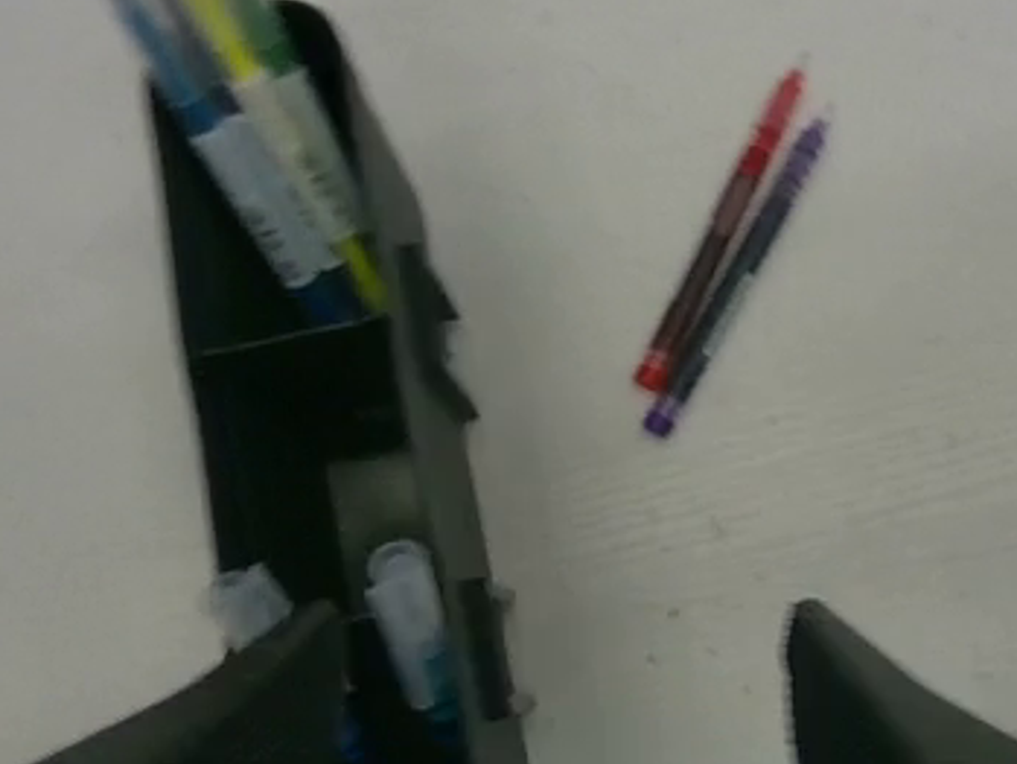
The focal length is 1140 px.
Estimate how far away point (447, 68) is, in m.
0.380
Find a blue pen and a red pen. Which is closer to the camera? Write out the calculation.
Blue pen: at (220, 132), depth ≈ 28.3 cm
Red pen: at (692, 295), depth ≈ 35.8 cm
Compare the depths: 28.3 < 35.8
Closer to the camera: blue pen
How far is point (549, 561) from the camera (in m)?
0.355
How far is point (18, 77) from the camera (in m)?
0.389
